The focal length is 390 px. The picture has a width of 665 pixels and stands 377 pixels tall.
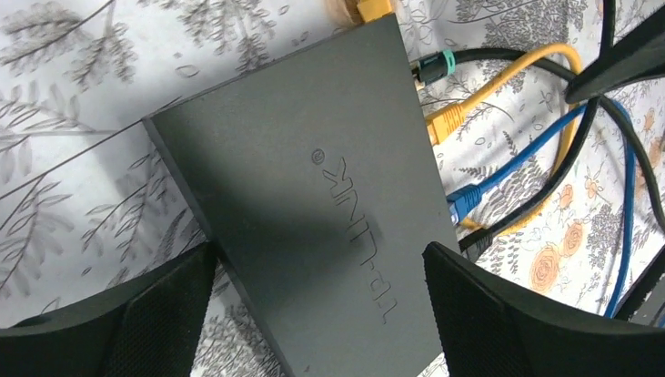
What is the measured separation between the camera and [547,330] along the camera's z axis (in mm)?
69

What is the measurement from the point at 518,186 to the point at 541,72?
0.074m

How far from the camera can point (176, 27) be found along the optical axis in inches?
5.27

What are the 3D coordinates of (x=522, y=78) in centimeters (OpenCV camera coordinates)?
(11.7, -6.8, 24.3)

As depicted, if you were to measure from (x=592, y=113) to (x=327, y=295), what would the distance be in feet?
0.737

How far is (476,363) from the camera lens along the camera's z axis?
100mm

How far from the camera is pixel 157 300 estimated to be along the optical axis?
3.86 inches

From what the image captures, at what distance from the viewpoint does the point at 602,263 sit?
1.123 ft

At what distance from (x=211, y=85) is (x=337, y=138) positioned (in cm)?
5.0

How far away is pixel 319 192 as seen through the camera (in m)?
0.143

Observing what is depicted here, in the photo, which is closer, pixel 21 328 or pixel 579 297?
pixel 21 328

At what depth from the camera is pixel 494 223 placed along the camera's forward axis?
248mm

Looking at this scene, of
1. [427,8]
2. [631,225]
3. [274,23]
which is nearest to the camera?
[274,23]

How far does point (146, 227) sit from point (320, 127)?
0.234 ft

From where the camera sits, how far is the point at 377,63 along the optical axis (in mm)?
150

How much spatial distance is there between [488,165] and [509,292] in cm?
15.7

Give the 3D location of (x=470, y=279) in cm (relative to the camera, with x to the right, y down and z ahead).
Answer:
(3.7, 2.4, 10.4)

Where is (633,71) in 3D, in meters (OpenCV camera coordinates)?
(0.126, -0.049, 0.165)

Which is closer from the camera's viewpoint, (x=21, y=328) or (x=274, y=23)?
(x=21, y=328)

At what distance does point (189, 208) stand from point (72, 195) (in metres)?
0.037

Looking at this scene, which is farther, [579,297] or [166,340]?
[579,297]

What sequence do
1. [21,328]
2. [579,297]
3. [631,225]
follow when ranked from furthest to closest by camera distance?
[631,225] → [579,297] → [21,328]

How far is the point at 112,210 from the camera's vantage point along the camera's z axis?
0.131m
